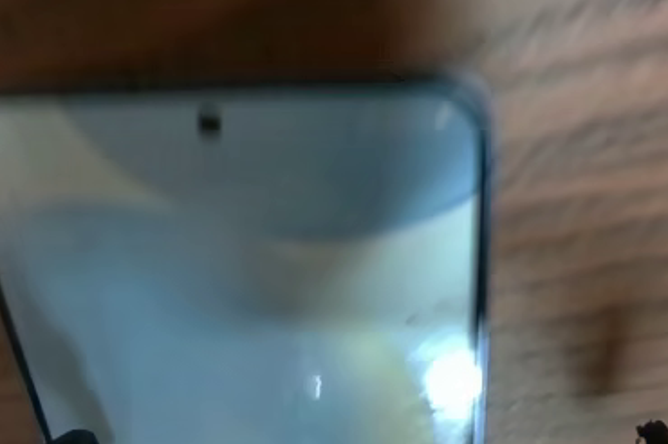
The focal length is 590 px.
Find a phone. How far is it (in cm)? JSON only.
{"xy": [233, 228], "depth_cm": 9.0}
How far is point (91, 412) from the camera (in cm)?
10.7
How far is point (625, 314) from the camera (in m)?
0.100
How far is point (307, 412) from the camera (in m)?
0.108
